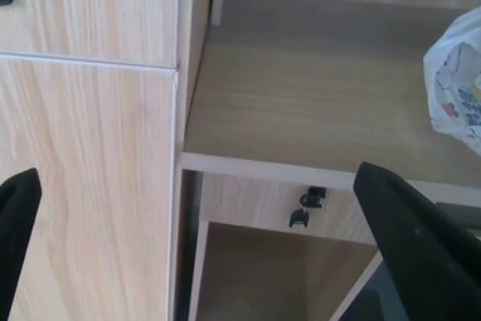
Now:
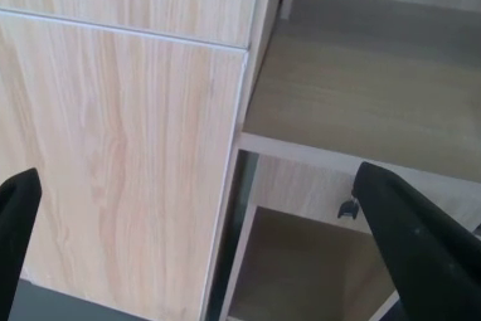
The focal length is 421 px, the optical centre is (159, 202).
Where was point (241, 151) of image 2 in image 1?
[184, 171]
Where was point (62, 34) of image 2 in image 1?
out of view
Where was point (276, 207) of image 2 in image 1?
[228, 221]
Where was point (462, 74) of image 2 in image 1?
[392, 69]
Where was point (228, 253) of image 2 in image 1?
[188, 266]
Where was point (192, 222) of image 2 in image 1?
[144, 244]
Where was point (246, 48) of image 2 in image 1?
[174, 67]
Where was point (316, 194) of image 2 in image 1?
[266, 206]
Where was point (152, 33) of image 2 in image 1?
[74, 59]
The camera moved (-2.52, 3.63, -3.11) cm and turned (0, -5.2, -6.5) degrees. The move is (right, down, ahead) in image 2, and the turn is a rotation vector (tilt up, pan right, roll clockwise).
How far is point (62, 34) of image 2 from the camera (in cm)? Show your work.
Match in image 1: out of view, so can't triangulate
Depth by eye: about 53.8 cm
